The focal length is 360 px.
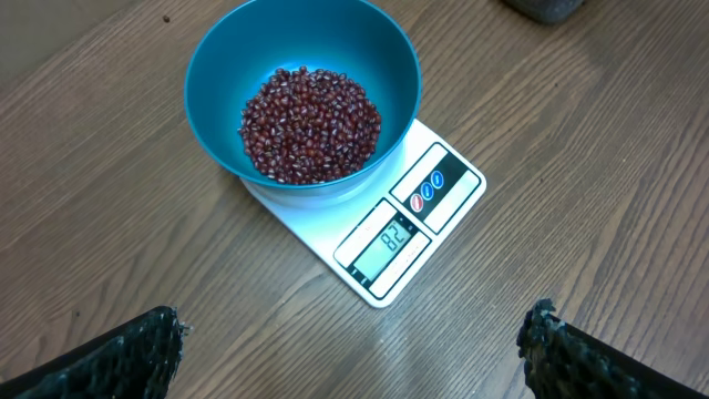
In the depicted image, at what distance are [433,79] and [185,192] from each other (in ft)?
0.888

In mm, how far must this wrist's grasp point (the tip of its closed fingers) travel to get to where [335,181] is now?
145

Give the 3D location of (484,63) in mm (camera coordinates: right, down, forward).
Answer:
(136, -145, 381)

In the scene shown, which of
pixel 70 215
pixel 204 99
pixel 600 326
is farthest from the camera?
pixel 70 215

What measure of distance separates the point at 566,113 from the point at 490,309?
214 mm

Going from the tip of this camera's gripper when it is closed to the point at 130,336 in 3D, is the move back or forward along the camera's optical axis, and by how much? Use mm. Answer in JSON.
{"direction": "back", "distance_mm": 20}

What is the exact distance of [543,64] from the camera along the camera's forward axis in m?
0.380

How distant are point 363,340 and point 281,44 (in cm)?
26.0

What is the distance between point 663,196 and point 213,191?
420 millimetres

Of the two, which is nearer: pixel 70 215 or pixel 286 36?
pixel 286 36

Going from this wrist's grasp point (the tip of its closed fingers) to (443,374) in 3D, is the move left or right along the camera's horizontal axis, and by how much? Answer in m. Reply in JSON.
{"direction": "right", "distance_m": 0.070}

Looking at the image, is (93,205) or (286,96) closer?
(286,96)

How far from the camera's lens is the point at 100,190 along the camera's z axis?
336 mm

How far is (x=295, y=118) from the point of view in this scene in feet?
0.979

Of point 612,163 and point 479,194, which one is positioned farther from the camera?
point 612,163

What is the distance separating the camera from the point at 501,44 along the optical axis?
0.388 metres

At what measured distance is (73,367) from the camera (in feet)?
0.204

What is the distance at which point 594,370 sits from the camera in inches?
2.72

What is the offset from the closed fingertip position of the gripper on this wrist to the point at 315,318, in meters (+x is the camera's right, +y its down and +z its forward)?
(-0.033, 0.064, 0.203)

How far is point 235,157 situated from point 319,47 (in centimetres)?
12.5

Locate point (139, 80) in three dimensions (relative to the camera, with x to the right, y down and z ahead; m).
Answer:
(-0.230, -0.127, 0.376)

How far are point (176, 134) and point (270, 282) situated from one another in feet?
0.582

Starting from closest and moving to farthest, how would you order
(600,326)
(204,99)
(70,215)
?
(204,99), (600,326), (70,215)

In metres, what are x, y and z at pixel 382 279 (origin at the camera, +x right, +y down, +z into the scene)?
(0.021, 0.064, 0.293)

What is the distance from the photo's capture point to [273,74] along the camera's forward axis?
0.321 meters

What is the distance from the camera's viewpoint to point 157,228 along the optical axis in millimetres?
323

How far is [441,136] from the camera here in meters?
0.353
